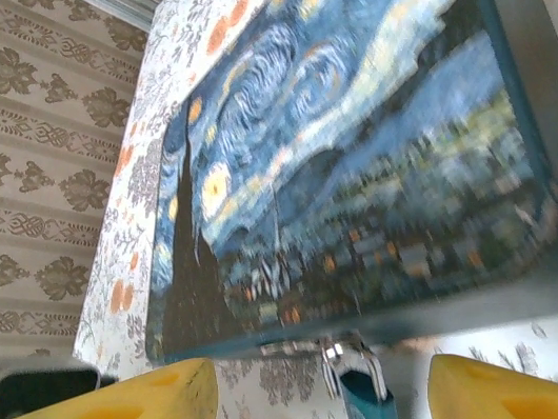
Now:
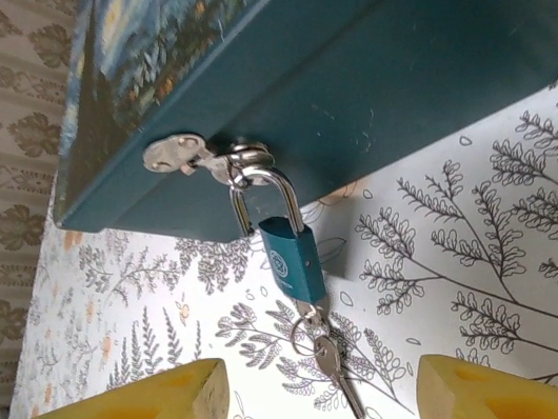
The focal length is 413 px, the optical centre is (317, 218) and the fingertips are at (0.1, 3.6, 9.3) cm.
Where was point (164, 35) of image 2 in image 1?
[286, 259]
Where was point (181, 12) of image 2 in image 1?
[306, 250]
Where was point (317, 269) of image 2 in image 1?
out of view
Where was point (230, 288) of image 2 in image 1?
[294, 405]
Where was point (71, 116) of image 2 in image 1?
[163, 255]
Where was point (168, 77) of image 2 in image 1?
[295, 307]
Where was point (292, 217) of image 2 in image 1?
[376, 383]
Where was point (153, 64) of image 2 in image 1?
[273, 279]
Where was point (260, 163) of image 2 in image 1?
[351, 344]
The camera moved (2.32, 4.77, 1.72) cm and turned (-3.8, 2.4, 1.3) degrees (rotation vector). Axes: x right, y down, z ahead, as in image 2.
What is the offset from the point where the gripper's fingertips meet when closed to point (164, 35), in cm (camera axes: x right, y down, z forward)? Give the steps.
Match in image 1: (286, 259)
Lens distortion: small
With the camera's turn undone = (286, 259) rotated by (3.8, -2.4, -1.3) degrees = (269, 232)
Shift in y = 232 − 35 = 197 px
Pixels from centre = 232 − 218 = 14 px
Depth = (focal length × move down − pixels from centre × move ahead) ÷ shift = (413 × 4.77 − 14 × 1.72) ÷ 197 = (1970.01 − 24.08) ÷ 197 = 1945.93 ÷ 197 = 9.9 cm
Right of the camera = (x − centre x) × depth ÷ focal length = (164 − 317) × 9.9 ÷ 413 = -3.7 cm
Down from the camera = (y − centre y) × depth ÷ focal length = (35 − 218) × 9.9 ÷ 413 = -4.4 cm
From the fingertips = (right, down, depth) − fingertips = (-3.7, -4.4, 9.9) − (0.1, 3.6, 9.3) = (-3.8, -8.0, 0.6) cm
Between the fingers? no
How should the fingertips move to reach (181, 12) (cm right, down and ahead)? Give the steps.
Match in image 1: (306, 250)
Lens distortion: small
With the camera's turn undone = (306, 250) rotated by (3.8, -2.4, -1.3) degrees = (289, 223)
Shift in y = 223 − 12 = 211 px
Pixels from centre = 223 − 218 = 5 px
Depth = (focal length × move down − pixels from centre × move ahead) ÷ shift = (413 × 4.77 − 5 × 1.72) ÷ 211 = (1970.01 − 8.6) ÷ 211 = 1961.41 ÷ 211 = 9.3 cm
Right of the camera = (x − centre x) × depth ÷ focal length = (181 − 317) × 9.3 ÷ 413 = -3.1 cm
Down from the camera = (y − centre y) × depth ÷ focal length = (12 − 218) × 9.3 ÷ 413 = -4.6 cm
From the fingertips = (right, down, depth) − fingertips = (-3.1, -4.6, 9.3) − (0.1, 3.6, 9.3) = (-3.2, -8.2, 0.0) cm
Between the fingers? no
